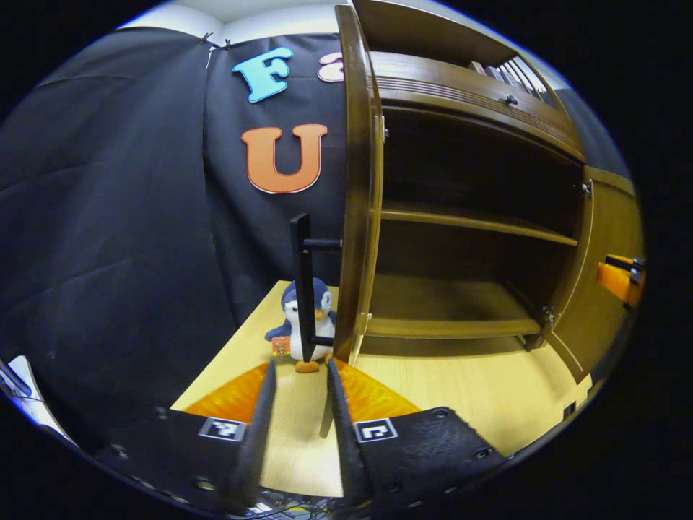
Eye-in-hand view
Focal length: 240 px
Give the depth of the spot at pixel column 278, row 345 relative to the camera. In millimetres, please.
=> Looks like 397 mm.
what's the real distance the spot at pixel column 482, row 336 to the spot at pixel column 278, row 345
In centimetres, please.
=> Roughly 45 cm in a straight line.
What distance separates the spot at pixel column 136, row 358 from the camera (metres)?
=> The camera is 0.42 m from the spot at pixel column 136, row 358.
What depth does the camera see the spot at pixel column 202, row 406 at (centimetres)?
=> I'd say 7 cm.
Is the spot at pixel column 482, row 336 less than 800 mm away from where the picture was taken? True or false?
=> true
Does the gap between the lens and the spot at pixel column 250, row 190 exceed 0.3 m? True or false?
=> true
